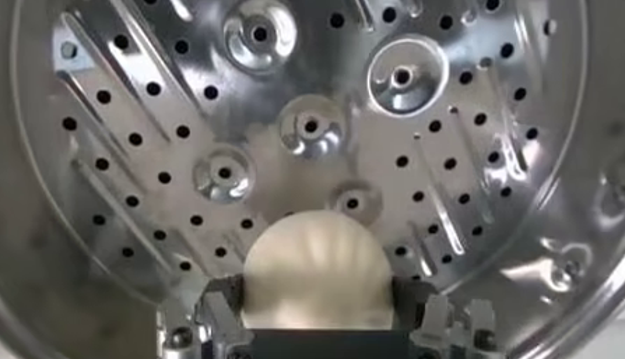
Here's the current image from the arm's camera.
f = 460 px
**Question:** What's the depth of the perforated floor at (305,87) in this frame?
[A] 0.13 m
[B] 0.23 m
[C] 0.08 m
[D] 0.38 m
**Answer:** [B]

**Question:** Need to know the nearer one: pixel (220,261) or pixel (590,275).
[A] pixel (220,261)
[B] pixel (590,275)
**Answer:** [B]

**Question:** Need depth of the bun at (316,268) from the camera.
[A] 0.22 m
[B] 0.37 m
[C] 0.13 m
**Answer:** [A]

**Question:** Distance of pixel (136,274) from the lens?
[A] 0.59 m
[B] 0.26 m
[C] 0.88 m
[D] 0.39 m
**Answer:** [B]

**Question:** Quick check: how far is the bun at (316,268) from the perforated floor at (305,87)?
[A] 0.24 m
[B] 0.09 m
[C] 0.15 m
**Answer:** [B]

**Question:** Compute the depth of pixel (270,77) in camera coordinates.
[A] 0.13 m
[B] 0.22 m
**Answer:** [B]

